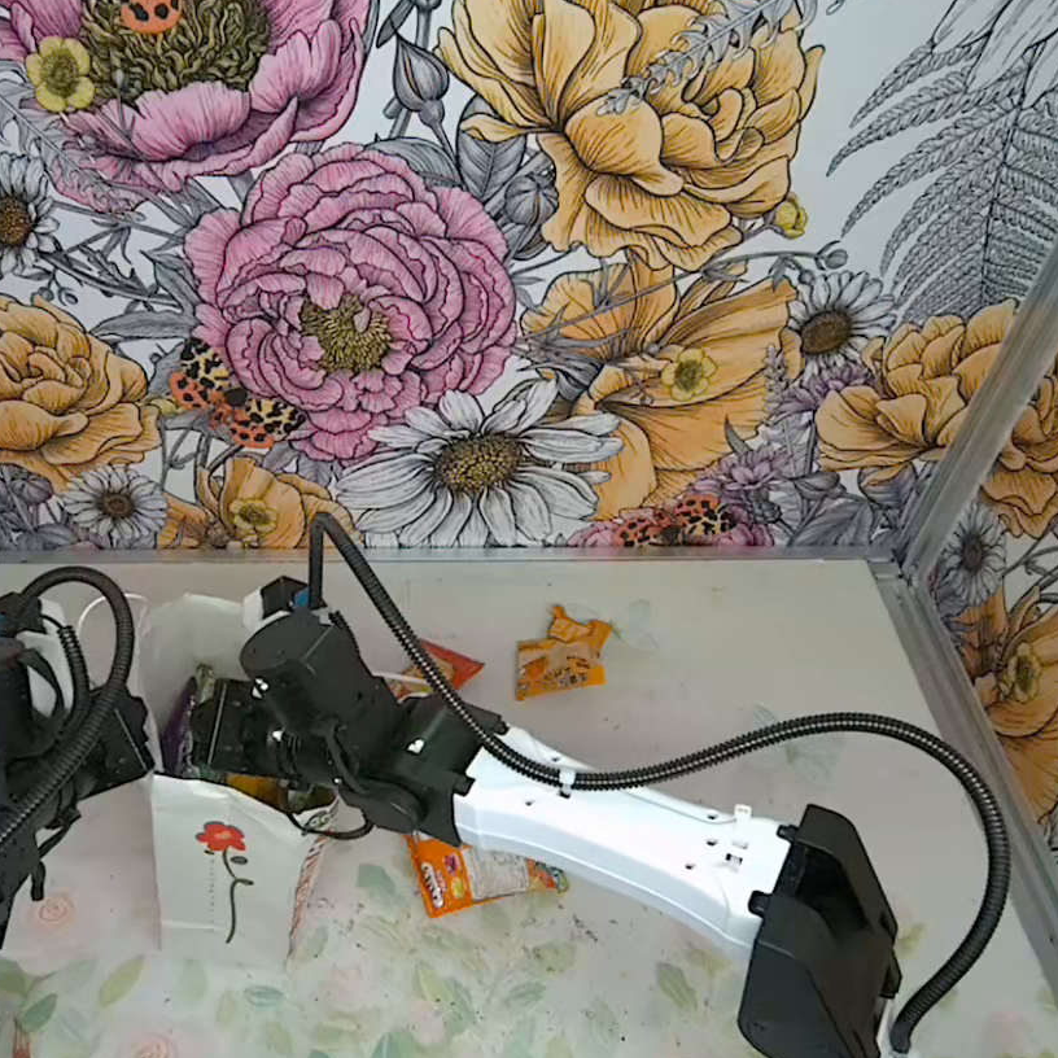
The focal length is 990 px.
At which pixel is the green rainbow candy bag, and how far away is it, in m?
(230, 746), 0.695 m
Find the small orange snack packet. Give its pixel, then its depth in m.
(571, 659), 1.094 m
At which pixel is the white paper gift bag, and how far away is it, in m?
(222, 871), 0.789 m
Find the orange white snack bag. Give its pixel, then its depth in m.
(449, 874), 0.917 m
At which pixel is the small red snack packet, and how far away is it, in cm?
(454, 670), 108.2 cm
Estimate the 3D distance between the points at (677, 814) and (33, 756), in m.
0.383
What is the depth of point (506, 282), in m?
0.995
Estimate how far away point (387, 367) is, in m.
1.062
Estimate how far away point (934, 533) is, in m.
1.233
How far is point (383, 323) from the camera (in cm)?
102.7
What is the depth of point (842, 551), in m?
1.287
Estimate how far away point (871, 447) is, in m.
1.158
